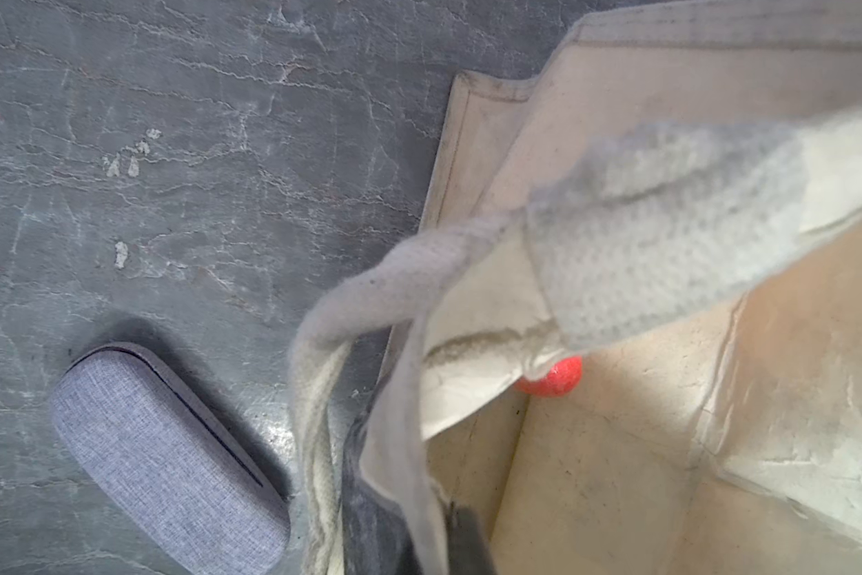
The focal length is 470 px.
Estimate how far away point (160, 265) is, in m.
0.28
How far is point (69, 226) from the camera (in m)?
0.26
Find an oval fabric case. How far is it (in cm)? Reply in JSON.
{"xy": [152, 445], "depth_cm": 25.8}
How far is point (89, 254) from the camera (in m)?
0.27
